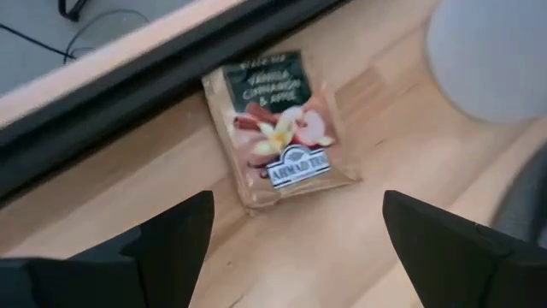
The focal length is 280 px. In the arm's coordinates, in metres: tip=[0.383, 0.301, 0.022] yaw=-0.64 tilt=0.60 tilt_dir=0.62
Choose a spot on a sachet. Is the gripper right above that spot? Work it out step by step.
Sachet: at (281, 128)
Where the gripper would land: (285, 207)
Offset right in the picture: about -0.003 m
Offset up in the picture: about 0.038 m
Picture right, in the arm's axes = (cos(yaw), sin(yaw)) = (cos(-0.64), sin(-0.64)) = (0.802, -0.597)
Picture up, in the arm's axes = (-sin(yaw), cos(yaw)) = (0.597, 0.802)
Move = offset right * picture right + offset up * picture up = -0.003 * (0.802, -0.597) + 0.038 * (0.597, 0.802) = (0.020, 0.032) m
New position = tip + move = (0.383, 0.301) + (0.020, 0.032) = (0.403, 0.333) m
Distance to move = sqrt(0.020^2 + 0.032^2) = 0.038 m
Lined up (within 0.02 m)? 0.038 >= 0.02, so no
